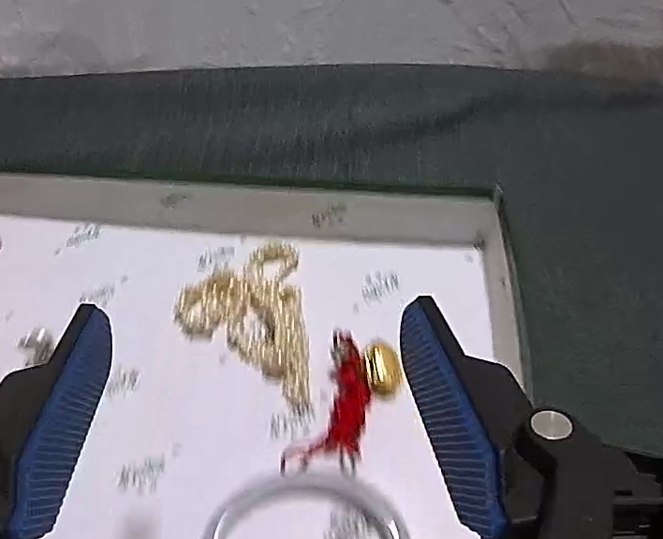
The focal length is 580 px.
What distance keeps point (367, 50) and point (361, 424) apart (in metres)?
0.285

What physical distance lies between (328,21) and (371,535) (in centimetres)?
33.8

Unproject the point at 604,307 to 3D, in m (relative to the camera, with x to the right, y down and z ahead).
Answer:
(0.127, 0.022, 0.247)

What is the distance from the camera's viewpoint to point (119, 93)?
38.1cm

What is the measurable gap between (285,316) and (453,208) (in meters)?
0.086

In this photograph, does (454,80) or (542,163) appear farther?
(454,80)

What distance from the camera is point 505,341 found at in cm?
21.5

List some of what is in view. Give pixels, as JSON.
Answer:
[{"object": "cream pearl necklace", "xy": [255, 316]}]

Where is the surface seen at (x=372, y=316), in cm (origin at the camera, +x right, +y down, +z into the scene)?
(1.7, 2.0, 24.1)

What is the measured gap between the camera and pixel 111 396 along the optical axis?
215 millimetres

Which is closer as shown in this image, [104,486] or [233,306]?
[104,486]

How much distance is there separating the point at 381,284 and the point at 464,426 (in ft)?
0.555

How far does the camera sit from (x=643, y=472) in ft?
0.247

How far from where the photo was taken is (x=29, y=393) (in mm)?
84

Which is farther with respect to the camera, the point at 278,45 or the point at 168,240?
the point at 278,45

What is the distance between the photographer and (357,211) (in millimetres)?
255

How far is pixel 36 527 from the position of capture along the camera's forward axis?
0.068 m

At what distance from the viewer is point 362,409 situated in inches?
8.35
